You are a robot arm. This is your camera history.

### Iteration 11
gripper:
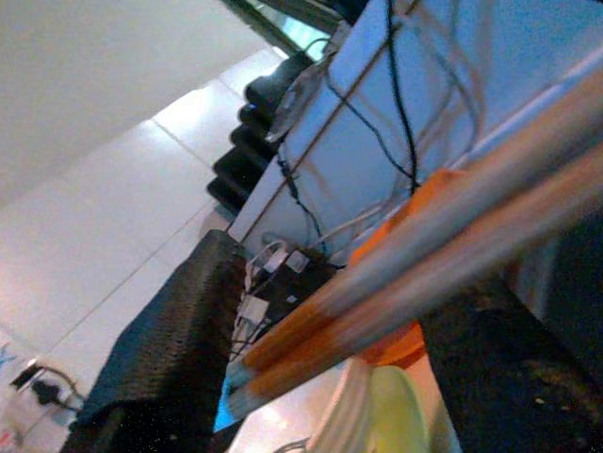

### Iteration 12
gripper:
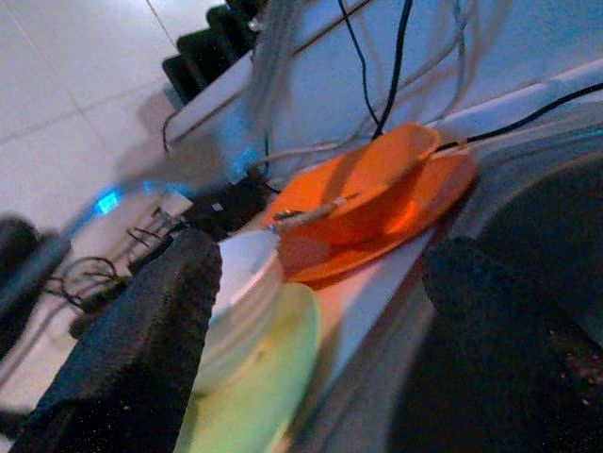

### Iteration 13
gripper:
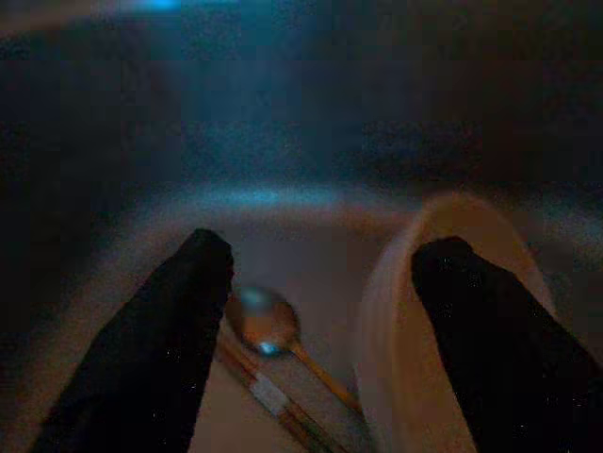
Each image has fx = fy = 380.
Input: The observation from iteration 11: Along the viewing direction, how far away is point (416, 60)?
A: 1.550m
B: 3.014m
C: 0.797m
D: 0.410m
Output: D: 0.410m
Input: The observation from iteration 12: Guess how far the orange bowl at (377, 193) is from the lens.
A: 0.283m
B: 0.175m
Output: A: 0.283m
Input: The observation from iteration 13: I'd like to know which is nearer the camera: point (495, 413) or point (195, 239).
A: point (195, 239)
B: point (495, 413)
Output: B: point (495, 413)
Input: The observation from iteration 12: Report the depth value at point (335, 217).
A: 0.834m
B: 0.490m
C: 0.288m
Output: C: 0.288m
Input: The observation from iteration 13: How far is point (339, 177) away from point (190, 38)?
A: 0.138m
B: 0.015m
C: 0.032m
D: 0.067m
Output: A: 0.138m
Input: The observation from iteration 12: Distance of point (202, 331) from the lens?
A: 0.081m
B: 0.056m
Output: A: 0.081m
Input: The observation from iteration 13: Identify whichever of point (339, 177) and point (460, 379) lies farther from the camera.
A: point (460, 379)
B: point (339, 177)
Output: B: point (339, 177)
